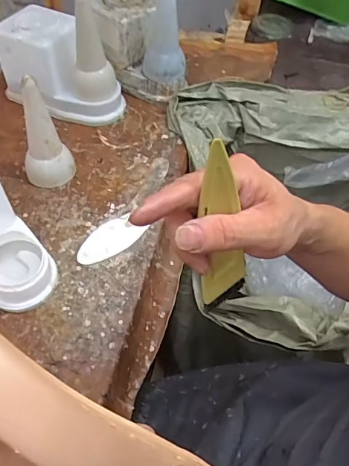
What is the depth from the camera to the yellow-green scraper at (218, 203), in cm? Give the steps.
Opposite edges: (216, 139), (223, 296)
Real size across the line of sight ≈ 10.2 cm
Apparent size = √((223 - 216)² + (296 - 139)²) = 157 px
Focal length ≈ 420 px
Depth = focal length × real size / apparent size = 420 × 10.2 / 157 = 27.3 cm
